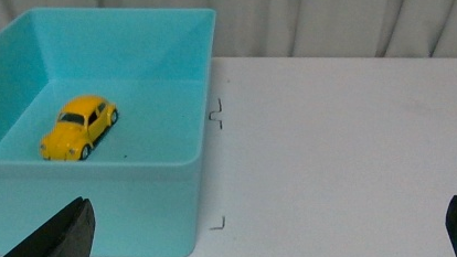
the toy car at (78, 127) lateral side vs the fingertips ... left
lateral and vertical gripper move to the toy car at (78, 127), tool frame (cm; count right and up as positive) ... (-15.1, -16.4)
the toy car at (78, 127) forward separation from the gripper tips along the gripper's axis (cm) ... 29.0
